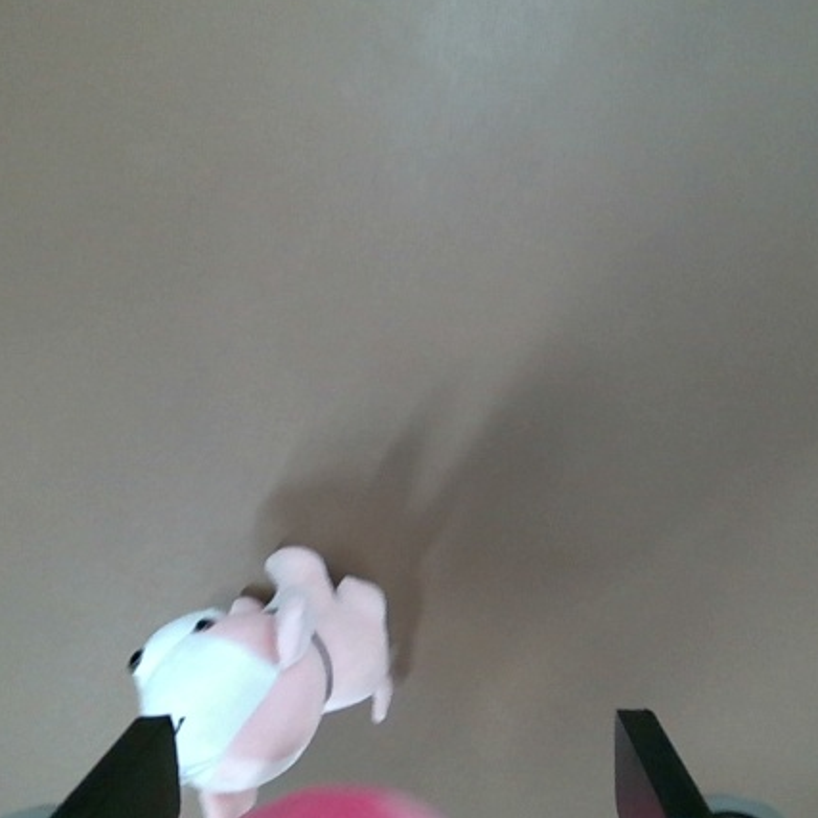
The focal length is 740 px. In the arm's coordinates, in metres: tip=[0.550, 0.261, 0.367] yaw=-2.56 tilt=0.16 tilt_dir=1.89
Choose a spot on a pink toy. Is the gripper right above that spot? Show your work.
Pink toy: at (246, 679)
Going straight down, the gripper lands at: (446, 395)
Offset right in the image ≈ -0.110 m
Offset up in the image ≈ -0.132 m
Image right, in the arm's axes = (cos(yaw), sin(yaw)) = (cos(-2.56), sin(-2.56)) = (-0.836, -0.549)
Image up, in the arm's axes = (-sin(yaw), cos(yaw)) = (0.549, -0.836)
Move = offset right * image right + offset up * image up = -0.110 * (-0.836, -0.549) + (-0.132) * (0.549, -0.836) = (0.019, 0.171) m
Target = tip + move = (0.550, 0.261) + (0.019, 0.171) = (0.569, 0.432) m
Distance to move = sqrt(0.019^2 + 0.171^2) = 0.172 m
Lined up (within 0.02 m)? 0.172 >= 0.02, so no
